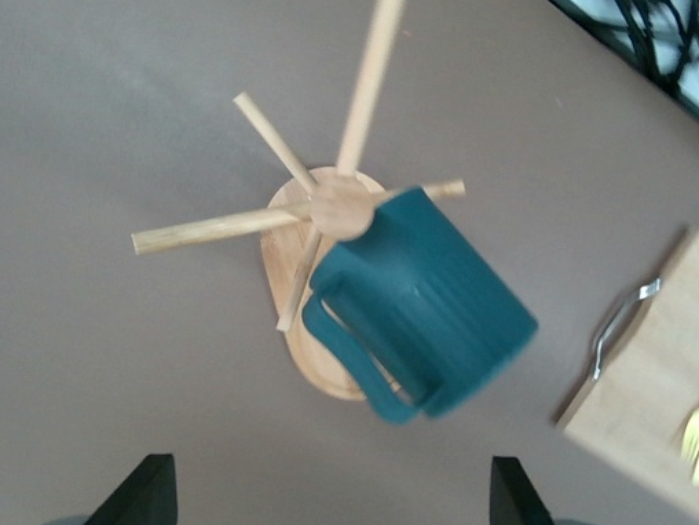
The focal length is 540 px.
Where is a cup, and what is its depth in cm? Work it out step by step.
Pixel: (406, 306)
Endpoints: (347, 370), (478, 255)
Size in the image = sqrt((478 - 347)**2 + (370 - 255)**2) = 174 px
Real size ~ 8.7 cm
Distance from the camera = focal length * real size / size in the image = 540 * 8.7 / 174 = 27.0 cm
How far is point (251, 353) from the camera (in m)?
0.495
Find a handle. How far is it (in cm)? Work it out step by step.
Pixel: (321, 321)
Endpoints: (305, 306), (406, 421)
Size in the image = sqrt((406 - 305)**2 + (421 - 306)**2) = 153 px
Real size ~ 7.0 cm
Distance from the camera = focal length * real size / size in the image = 540 * 7.0 / 153 = 24.7 cm
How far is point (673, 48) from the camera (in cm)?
49.7
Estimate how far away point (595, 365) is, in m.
0.530
